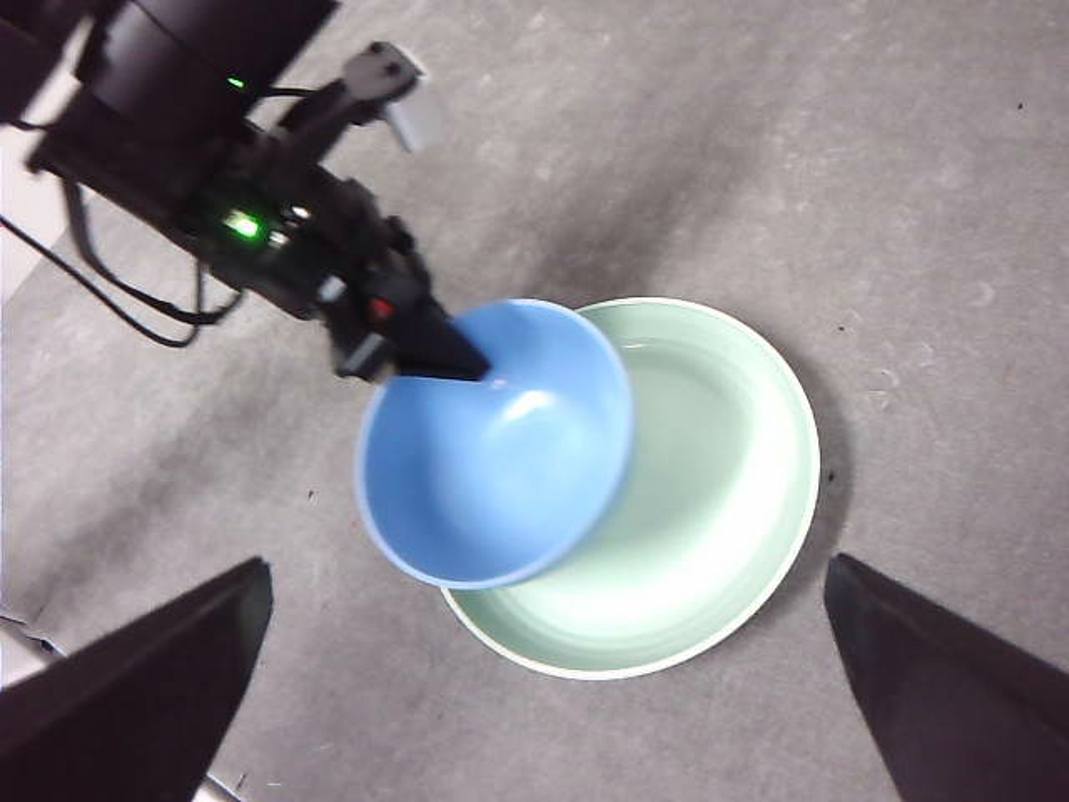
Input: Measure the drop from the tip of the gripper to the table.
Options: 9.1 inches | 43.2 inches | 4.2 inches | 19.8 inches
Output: 9.1 inches
